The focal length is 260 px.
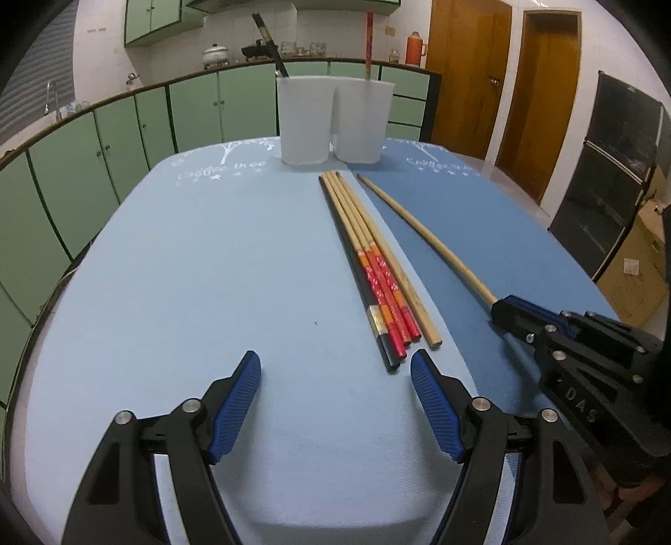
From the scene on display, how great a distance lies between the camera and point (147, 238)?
0.655ft

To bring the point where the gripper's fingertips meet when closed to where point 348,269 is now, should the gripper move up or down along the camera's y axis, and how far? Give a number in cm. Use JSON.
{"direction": "up", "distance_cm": 4.6}

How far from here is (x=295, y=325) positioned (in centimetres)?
14.7

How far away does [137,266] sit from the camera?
173 millimetres

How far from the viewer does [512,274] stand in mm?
192

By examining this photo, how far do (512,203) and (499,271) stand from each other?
19.7cm

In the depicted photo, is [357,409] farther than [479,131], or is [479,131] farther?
[479,131]

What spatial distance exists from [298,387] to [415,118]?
209.2 cm

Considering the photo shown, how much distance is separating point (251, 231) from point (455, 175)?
31.5 cm

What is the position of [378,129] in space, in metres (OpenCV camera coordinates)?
(0.058, -0.210, 0.298)

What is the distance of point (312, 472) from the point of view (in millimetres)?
92

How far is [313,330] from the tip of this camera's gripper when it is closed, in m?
0.02

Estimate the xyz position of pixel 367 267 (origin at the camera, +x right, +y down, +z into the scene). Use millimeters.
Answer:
(22, -12, 177)

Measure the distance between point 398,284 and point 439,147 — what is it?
1.408 feet

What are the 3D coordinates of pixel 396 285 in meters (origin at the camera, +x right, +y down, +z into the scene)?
(0.041, 0.000, 0.167)

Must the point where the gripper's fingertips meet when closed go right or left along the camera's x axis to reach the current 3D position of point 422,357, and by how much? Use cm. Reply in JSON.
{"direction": "right", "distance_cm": 3.9}

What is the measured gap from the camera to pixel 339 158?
0.33 m

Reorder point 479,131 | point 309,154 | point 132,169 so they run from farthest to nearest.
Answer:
point 479,131, point 132,169, point 309,154

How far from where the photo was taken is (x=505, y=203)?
0.976 feet

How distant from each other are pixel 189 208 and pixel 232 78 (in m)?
1.91

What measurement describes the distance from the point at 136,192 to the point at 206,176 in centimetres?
12.0

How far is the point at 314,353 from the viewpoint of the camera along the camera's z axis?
13.5cm

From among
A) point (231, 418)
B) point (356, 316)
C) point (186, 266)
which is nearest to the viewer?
point (231, 418)

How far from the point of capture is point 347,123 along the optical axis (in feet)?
0.95

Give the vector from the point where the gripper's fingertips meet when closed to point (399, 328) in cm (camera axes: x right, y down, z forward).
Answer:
(3.7, -1.0, 1.2)

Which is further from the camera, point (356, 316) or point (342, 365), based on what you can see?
point (356, 316)

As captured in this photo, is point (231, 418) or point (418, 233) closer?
point (231, 418)
